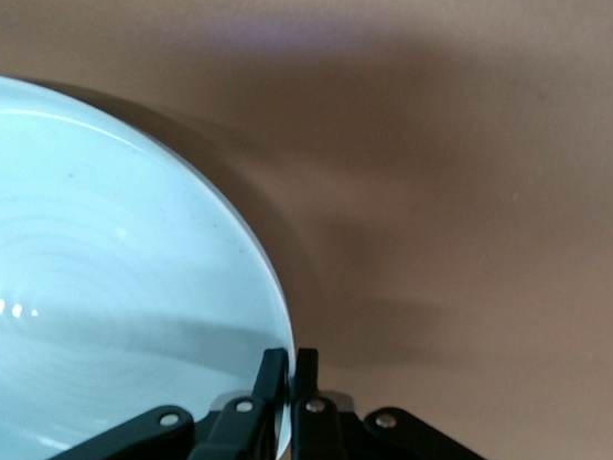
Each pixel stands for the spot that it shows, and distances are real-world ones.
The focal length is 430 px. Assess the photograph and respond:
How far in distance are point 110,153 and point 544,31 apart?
0.423 feet

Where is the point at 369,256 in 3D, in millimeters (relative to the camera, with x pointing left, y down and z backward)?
(-22, 9, -149)

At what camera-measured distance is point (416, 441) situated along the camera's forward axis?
0.102 metres

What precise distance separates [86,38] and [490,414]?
0.203m

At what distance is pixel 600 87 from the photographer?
11.7cm

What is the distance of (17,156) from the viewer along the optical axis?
13.5 cm

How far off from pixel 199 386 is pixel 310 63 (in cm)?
12.1

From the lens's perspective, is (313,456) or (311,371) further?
(311,371)

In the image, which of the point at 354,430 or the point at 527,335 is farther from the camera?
the point at 527,335

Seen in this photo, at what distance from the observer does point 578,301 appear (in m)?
0.150

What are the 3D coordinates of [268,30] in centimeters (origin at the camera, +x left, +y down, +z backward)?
(1.1, -5.6, -11.8)

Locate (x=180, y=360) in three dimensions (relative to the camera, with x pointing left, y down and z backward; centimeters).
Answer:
(4.6, 4.8, -15.9)

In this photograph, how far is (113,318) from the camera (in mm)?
156

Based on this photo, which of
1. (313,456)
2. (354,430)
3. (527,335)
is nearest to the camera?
(313,456)

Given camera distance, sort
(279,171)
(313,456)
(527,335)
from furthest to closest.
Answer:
1. (527,335)
2. (279,171)
3. (313,456)

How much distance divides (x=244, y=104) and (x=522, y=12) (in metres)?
0.081

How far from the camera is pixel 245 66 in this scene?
0.123 metres

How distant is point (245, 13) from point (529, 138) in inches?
3.56

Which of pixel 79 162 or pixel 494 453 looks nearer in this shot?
pixel 79 162

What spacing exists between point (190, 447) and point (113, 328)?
6.5 centimetres

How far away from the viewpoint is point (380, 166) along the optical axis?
0.437 feet

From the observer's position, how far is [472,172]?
131 millimetres

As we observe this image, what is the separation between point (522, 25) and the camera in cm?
11.2
